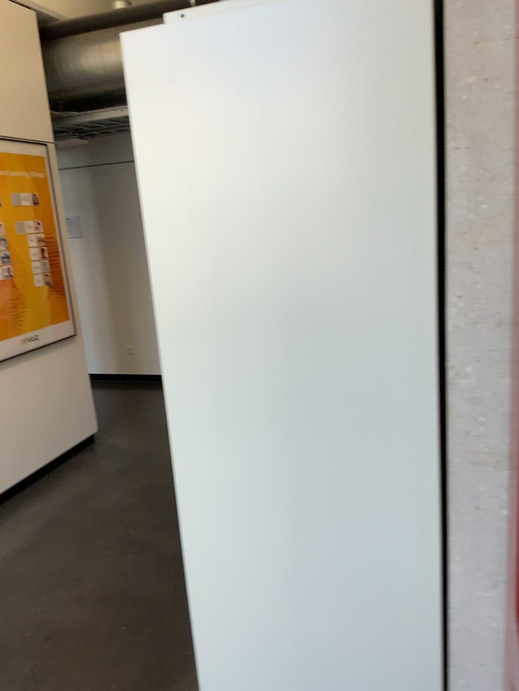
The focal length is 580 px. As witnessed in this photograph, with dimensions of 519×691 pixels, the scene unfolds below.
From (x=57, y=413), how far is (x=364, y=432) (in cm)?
328

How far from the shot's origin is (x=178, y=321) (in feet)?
3.48

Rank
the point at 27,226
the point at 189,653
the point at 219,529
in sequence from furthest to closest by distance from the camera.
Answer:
the point at 27,226 > the point at 189,653 > the point at 219,529

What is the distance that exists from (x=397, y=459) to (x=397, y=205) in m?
0.42

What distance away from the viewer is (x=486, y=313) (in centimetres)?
76

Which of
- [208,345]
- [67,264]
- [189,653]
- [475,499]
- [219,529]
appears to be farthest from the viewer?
[67,264]

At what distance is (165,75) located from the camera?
0.96 metres

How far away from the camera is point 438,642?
3.35 ft

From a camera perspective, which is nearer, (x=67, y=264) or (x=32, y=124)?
(x=32, y=124)

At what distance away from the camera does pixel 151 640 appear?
7.31 feet

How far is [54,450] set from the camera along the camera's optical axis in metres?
3.81

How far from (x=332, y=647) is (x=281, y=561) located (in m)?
0.19

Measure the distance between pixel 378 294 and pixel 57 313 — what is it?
3.29m

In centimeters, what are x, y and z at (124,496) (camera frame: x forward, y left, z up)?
(343, 80, -95)

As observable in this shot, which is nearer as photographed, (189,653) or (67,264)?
(189,653)

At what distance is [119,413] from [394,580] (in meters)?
4.09

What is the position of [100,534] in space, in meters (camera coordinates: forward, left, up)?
(3.02, 0.83, -1.03)

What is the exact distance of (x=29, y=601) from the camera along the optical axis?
2.52m

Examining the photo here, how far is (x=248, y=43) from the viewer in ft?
2.96

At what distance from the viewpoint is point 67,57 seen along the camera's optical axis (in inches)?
154

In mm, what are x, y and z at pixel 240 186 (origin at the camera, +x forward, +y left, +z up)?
(957, 30, 253)

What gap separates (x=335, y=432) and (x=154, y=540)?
2215 millimetres
